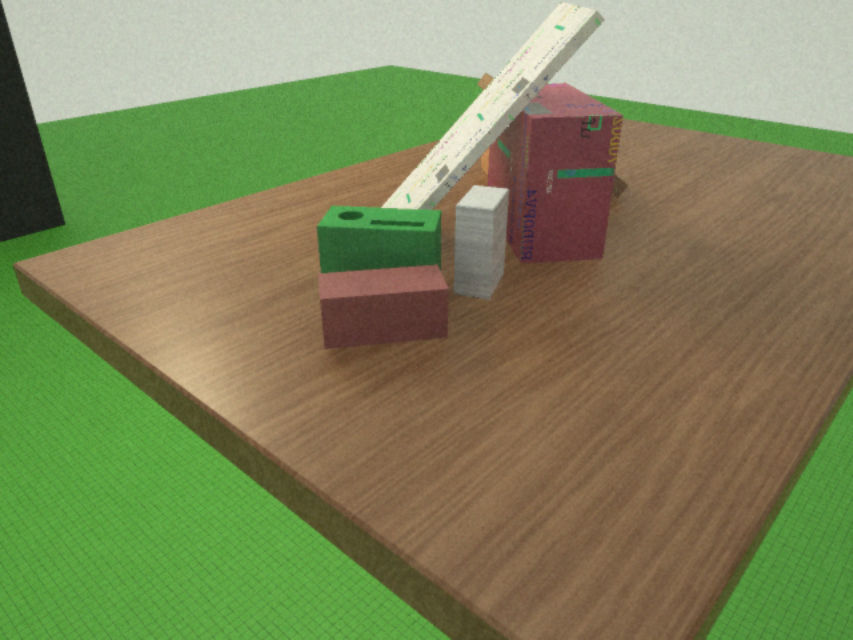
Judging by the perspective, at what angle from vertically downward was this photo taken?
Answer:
60°
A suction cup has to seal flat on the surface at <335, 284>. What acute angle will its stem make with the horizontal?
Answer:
90°
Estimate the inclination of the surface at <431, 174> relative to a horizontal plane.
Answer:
48°
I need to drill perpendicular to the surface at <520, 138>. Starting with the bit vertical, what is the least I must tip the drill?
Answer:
90°
